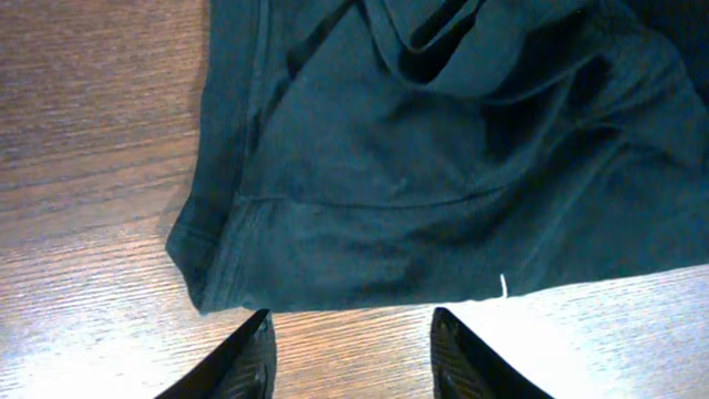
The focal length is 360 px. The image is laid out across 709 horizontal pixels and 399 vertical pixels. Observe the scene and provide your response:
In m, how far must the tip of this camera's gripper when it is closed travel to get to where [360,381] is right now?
0.10

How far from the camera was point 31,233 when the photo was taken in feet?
0.46

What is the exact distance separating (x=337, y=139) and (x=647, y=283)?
0.616 ft

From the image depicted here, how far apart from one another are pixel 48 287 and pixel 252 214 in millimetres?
87

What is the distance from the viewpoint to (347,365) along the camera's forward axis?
0.17 m

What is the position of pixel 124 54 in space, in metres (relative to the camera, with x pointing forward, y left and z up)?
(0.133, 0.087, 0.054)

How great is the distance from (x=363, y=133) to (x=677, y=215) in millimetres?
172

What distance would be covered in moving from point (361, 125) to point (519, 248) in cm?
9.6

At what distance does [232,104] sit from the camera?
143 millimetres

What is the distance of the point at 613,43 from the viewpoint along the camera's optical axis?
16.1 cm

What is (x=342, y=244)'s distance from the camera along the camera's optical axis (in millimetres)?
160

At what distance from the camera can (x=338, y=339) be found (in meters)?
0.17

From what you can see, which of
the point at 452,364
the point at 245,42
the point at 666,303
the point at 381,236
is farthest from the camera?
the point at 666,303

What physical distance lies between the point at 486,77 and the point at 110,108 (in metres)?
0.15

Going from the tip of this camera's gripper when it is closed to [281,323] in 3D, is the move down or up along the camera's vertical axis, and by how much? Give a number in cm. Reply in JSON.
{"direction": "down", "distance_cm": 2.3}

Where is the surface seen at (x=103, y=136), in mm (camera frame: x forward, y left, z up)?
(137, 98, 24)

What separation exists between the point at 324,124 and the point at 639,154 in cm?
15.7

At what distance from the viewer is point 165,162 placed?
14.3 centimetres

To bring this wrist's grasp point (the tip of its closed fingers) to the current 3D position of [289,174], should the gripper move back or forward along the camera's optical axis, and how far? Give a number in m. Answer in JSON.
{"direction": "forward", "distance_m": 0.055}

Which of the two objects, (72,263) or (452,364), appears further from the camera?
(72,263)

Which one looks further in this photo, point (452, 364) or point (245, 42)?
point (245, 42)

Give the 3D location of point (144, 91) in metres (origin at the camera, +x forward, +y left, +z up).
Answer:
(0.137, 0.081, 0.042)

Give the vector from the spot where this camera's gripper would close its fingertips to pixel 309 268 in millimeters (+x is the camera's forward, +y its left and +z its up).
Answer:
(65, 20, 3)

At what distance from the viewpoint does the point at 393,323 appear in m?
0.17

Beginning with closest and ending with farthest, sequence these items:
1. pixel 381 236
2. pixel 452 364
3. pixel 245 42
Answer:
pixel 452 364 < pixel 245 42 < pixel 381 236

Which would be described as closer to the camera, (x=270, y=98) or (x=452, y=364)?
(x=452, y=364)

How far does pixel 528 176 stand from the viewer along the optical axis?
170 mm
